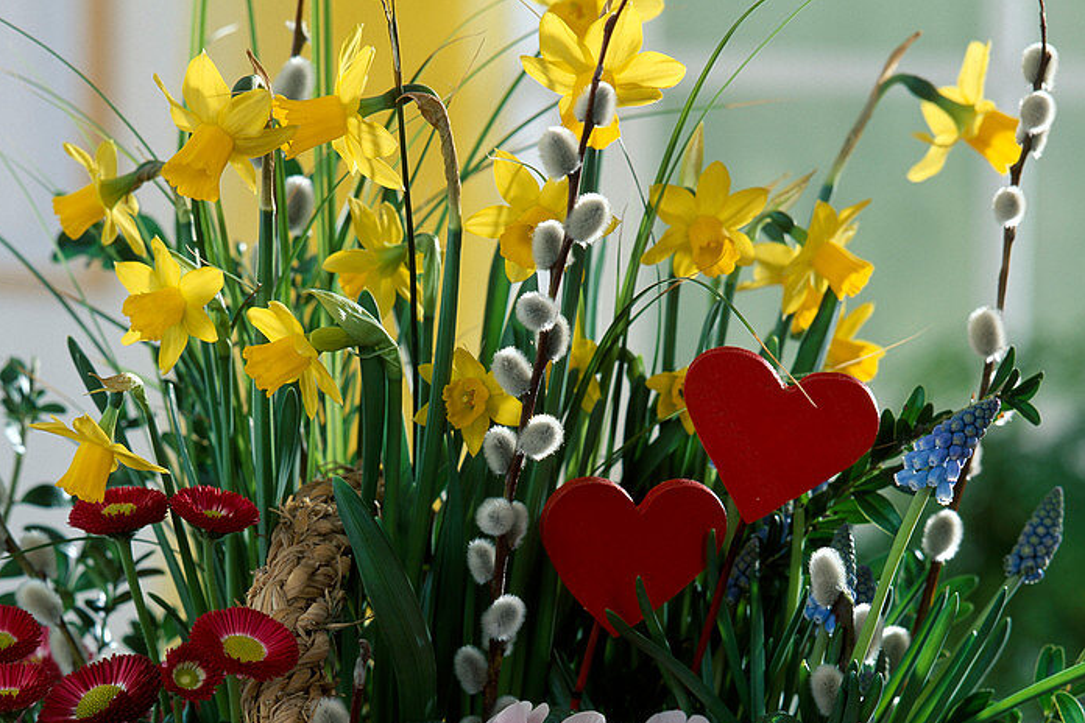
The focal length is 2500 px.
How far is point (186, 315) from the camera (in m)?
0.799
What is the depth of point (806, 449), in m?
0.808
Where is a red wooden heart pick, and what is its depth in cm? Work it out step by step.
Location: (775, 426)
Edges: (686, 405), (869, 446)
Apparent span = sqrt((869 - 686)**2 + (446 - 405)**2) = 188 px
Real span ~ 6.1 cm
Depth = focal length * real span / apparent span = 2500 * 6.1 / 188 = 81.1 cm
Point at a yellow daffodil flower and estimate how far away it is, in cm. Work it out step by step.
Location: (618, 70)
Edges: (521, 56), (678, 80)
Apparent span = sqrt((678 - 521)**2 + (80 - 56)**2) = 159 px
Real span ~ 5.2 cm
Depth = focal length * real span / apparent span = 2500 * 5.2 / 159 = 81.8 cm
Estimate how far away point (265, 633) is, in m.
0.759
